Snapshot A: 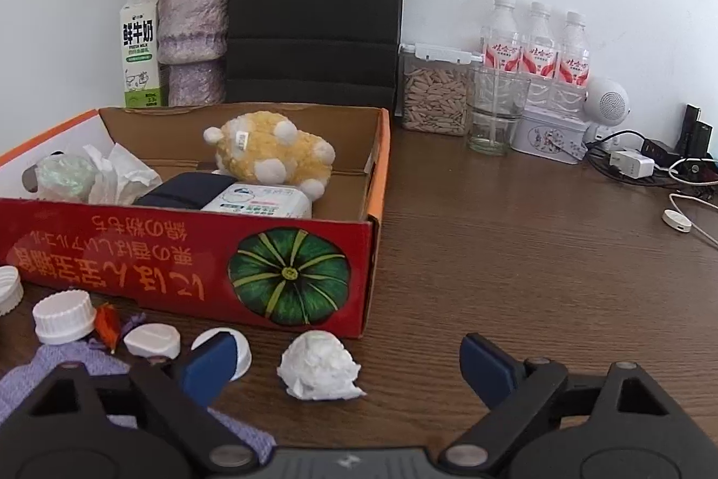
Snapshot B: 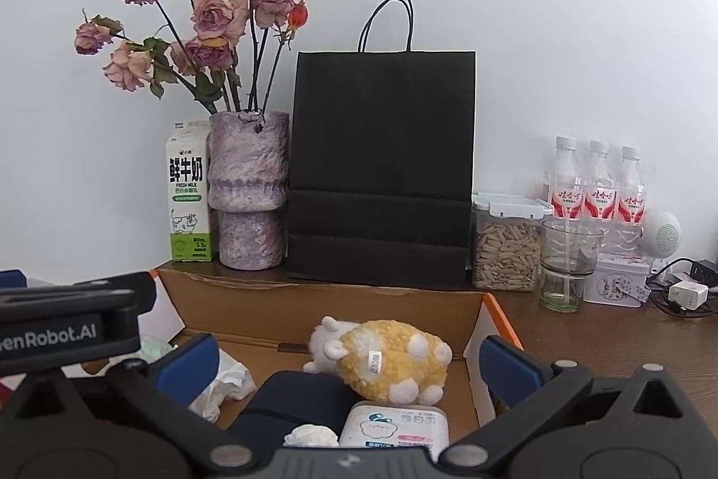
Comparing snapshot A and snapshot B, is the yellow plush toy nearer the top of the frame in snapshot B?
no

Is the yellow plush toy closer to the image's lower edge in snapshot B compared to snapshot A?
yes

